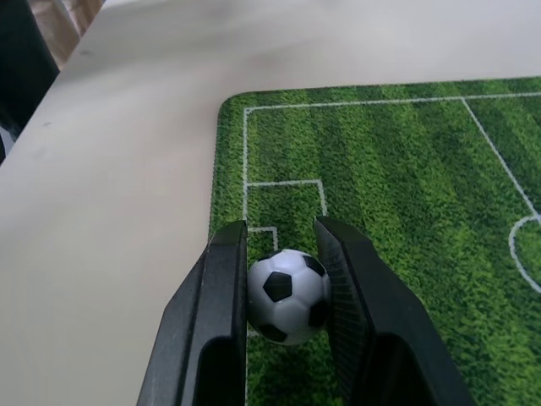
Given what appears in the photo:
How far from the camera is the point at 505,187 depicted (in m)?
0.127

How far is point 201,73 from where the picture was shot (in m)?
0.185

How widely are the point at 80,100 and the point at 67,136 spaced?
2.8cm

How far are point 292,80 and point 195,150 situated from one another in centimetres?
6.7

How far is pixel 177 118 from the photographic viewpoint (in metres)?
0.163

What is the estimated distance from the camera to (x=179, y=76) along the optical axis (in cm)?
18.4

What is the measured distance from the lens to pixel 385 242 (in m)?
0.116

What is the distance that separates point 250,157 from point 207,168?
1.9 centimetres

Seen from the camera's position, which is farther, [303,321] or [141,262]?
[141,262]

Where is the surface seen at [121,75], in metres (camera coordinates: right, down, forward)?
(-0.082, -0.072, 0.189)

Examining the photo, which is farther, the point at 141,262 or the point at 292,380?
the point at 141,262

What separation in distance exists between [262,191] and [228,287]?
0.069m

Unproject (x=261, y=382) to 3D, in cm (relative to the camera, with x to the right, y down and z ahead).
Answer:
(-0.1, 5.0, 9.2)

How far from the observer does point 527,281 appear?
0.104 metres

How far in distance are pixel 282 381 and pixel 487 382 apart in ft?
0.182

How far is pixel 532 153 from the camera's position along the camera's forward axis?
0.136 m

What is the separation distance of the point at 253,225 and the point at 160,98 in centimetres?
9.5

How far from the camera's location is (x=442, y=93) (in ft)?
0.533

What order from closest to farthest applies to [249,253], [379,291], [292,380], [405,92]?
[379,291] → [292,380] → [249,253] → [405,92]

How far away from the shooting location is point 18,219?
0.133 m

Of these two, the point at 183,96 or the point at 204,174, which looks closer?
the point at 204,174

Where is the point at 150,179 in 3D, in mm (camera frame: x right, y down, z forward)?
(-48, -10, 141)

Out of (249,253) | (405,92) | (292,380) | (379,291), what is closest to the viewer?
(379,291)
